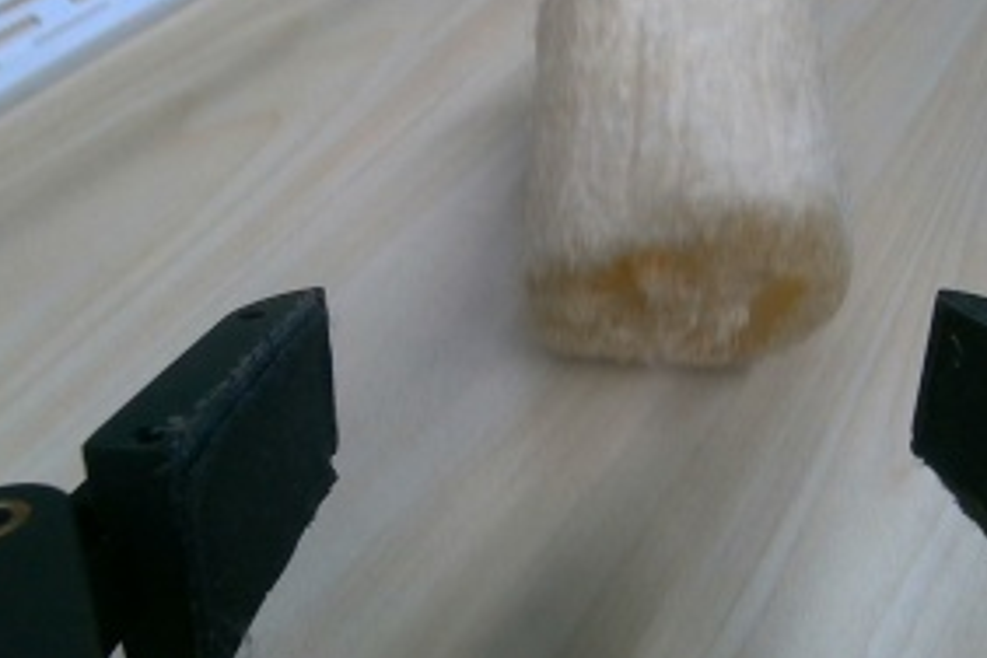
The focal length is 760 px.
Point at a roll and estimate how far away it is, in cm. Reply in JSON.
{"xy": [684, 141], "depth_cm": 12.1}
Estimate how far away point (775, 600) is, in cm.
14.4
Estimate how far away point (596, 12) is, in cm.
14.5
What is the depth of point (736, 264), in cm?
12.5
